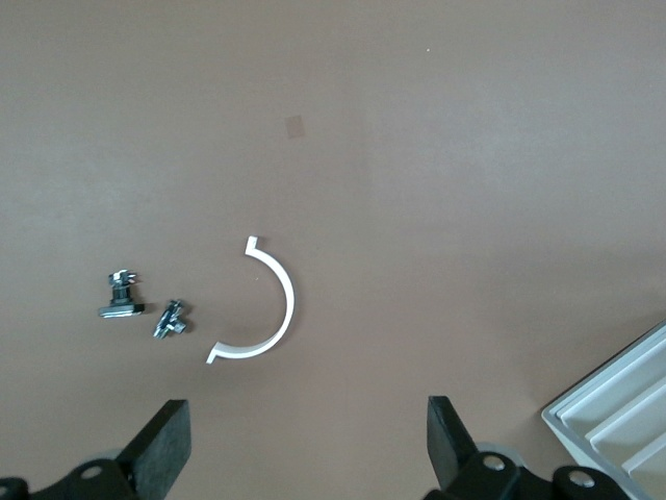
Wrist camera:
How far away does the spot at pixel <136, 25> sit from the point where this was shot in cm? That's 54.7 cm.
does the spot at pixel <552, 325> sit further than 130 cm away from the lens No
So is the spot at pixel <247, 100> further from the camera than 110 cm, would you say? No
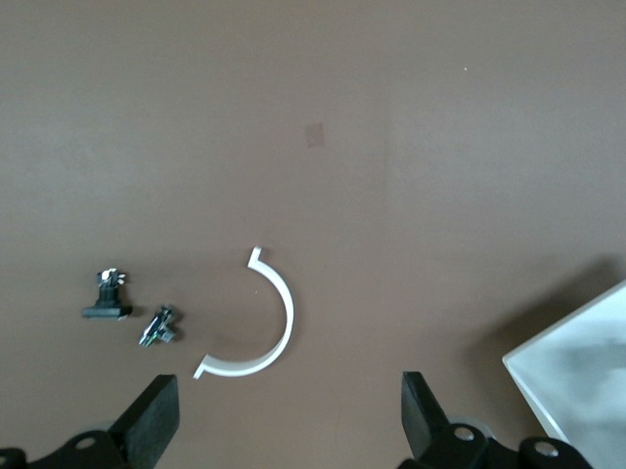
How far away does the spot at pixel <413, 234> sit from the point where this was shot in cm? That's 50.8 cm.
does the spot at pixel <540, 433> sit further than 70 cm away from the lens No
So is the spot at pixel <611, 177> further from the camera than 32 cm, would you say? Yes
